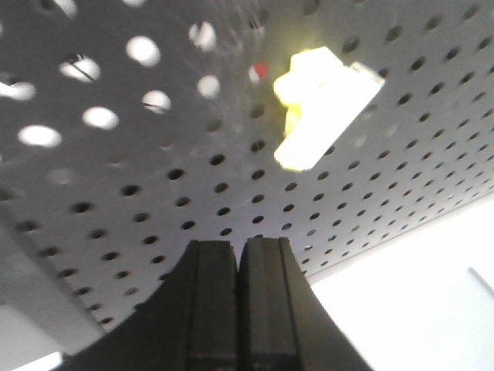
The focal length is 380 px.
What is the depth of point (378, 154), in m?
0.195
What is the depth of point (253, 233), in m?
0.196
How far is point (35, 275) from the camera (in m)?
0.152
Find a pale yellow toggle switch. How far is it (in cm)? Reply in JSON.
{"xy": [320, 101], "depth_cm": 12.7}
